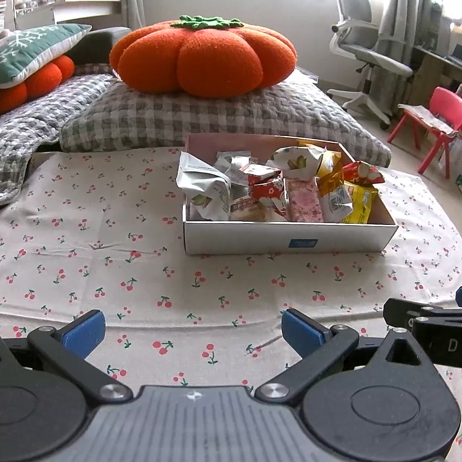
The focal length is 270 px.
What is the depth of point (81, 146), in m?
0.429
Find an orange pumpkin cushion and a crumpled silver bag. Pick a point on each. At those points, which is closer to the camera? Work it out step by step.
Orange pumpkin cushion: at (206, 58), depth ≈ 34.0 cm
Crumpled silver bag: at (206, 186), depth ≈ 27.9 cm
Compare the depths: 27.9 < 34.0
Closer to the camera: crumpled silver bag
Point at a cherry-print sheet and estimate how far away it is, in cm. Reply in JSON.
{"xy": [85, 255], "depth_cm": 29.2}
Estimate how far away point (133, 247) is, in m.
0.298
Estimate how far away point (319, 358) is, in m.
0.070
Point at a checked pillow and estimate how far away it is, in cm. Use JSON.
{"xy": [214, 116], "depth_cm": 41.5}
